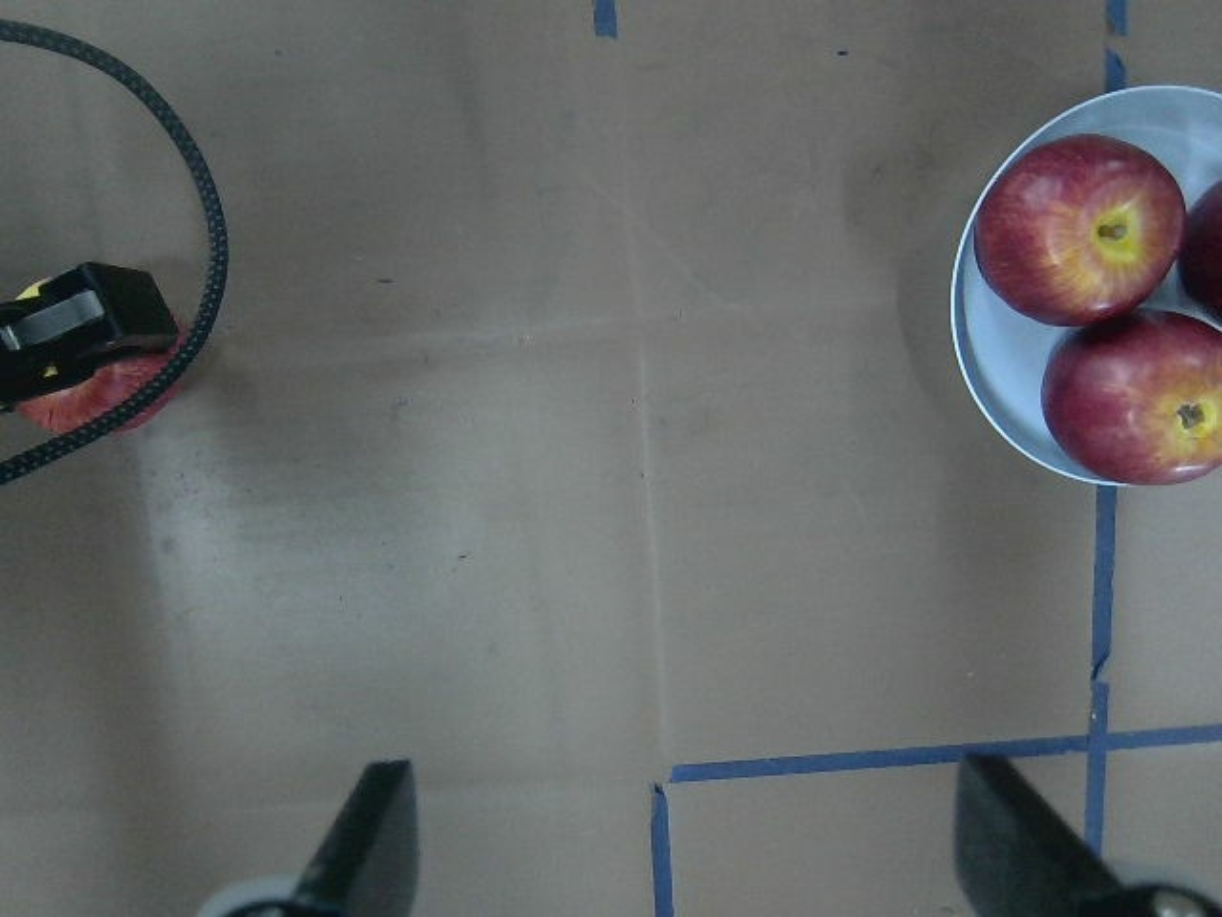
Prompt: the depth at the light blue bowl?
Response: The z-distance from the camera to the light blue bowl is 16.6 inches.

